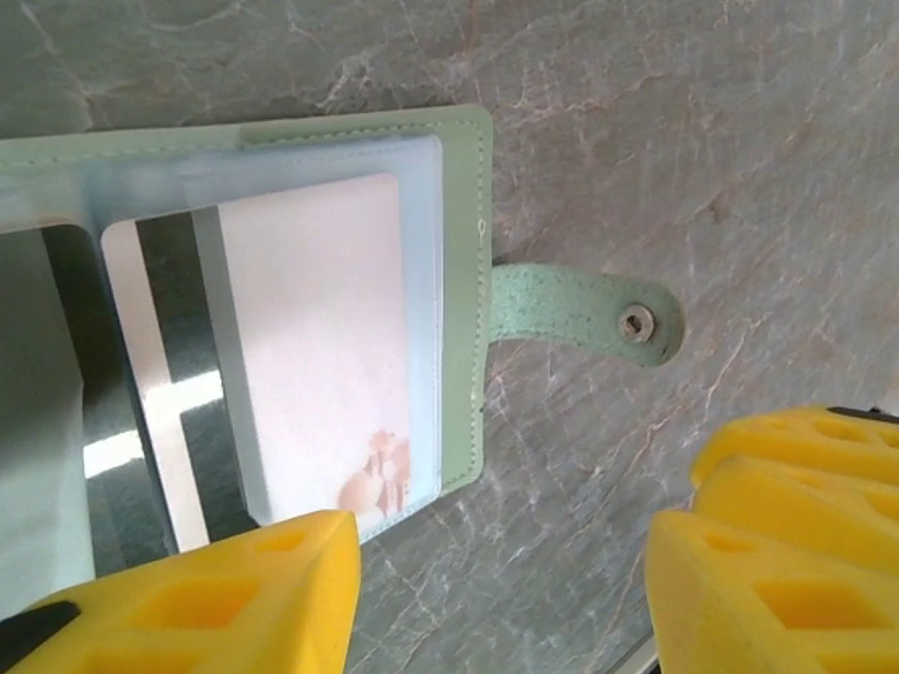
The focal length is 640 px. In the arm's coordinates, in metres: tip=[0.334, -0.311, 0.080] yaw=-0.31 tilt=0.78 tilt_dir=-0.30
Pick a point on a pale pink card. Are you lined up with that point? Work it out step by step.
Pale pink card: pixel (316, 345)
Spot straight below the gripper: (308, 392)
Error right in the picture ≈ 0.003 m
Error up in the picture ≈ 0.009 m
Picture right, in the arm's axes = (cos(yaw), sin(yaw)) = (cos(-0.31), sin(-0.31)) = (0.952, -0.305)
Picture up, in the arm's axes = (-sin(yaw), cos(yaw)) = (0.305, 0.952)
Move = error right * picture right + error up * picture up = 0.003 * (0.952, -0.305) + 0.009 * (0.305, 0.952) = (0.006, 0.008) m
Target = tip + move = (0.334, -0.311) + (0.006, 0.008) = (0.340, -0.303) m
Length of the move = sqrt(0.006^2 + 0.008^2) = 0.010 m
Lined up (within 0.02 m)? 0.010 < 0.02, so yes
